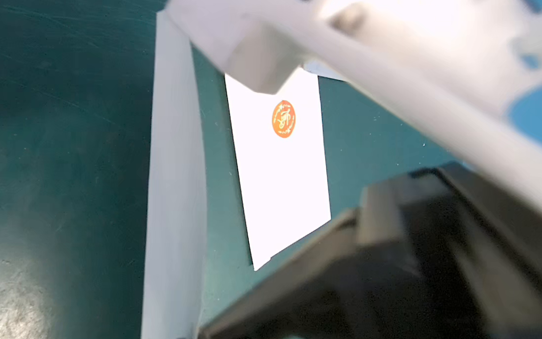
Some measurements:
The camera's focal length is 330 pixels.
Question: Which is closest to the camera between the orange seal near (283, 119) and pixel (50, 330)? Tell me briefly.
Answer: The nearer to the camera, of the orange seal near (283, 119) and pixel (50, 330), is pixel (50, 330).

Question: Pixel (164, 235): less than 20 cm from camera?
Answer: yes

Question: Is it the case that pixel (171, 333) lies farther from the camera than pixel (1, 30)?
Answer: no

